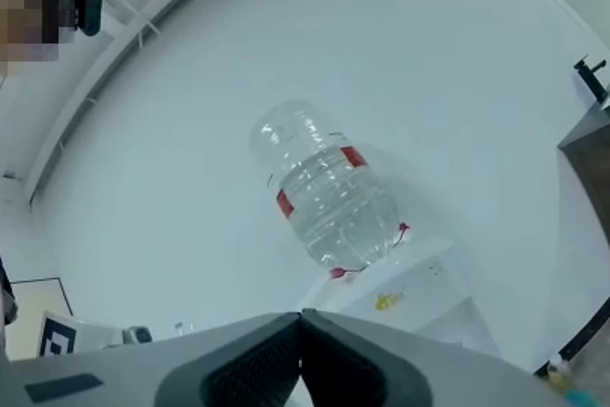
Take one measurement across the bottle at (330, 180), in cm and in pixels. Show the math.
Real size ≈ 22.1 cm
Endpoints: (283, 215), (361, 157)
Size in pixels = √((361 − 283)² + (215 − 157)²) = 97 px
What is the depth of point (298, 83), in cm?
84.8
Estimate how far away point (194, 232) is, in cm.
89.4
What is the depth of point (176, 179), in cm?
95.7
